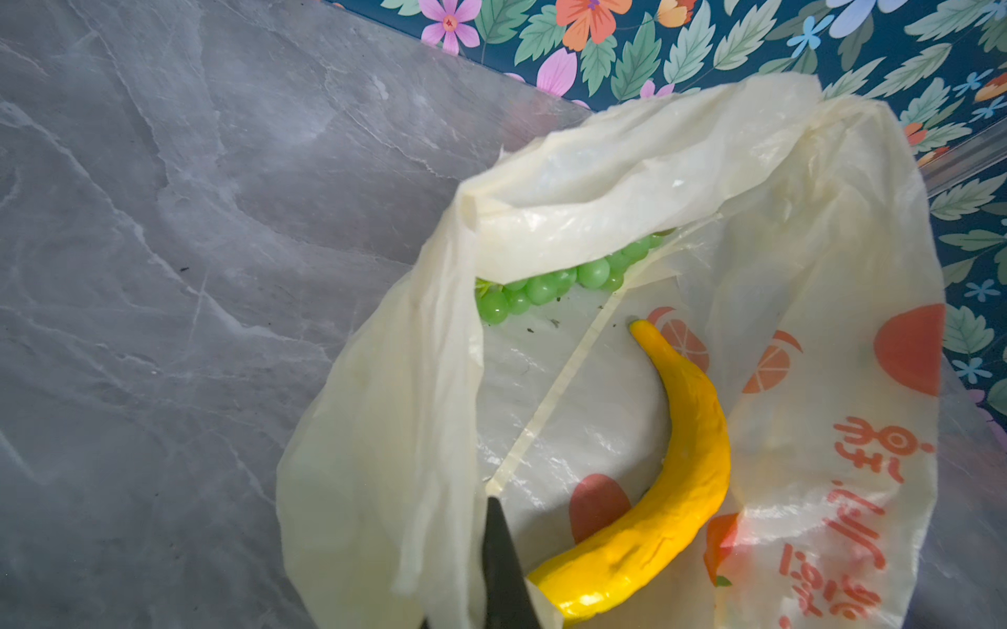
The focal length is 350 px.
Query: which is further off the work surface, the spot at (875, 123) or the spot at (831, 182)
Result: the spot at (875, 123)
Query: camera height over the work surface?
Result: approx. 183 mm
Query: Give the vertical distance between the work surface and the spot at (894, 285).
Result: approx. 116 mm
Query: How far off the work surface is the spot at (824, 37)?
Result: approx. 131 mm
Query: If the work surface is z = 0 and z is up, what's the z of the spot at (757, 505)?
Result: approx. 43 mm
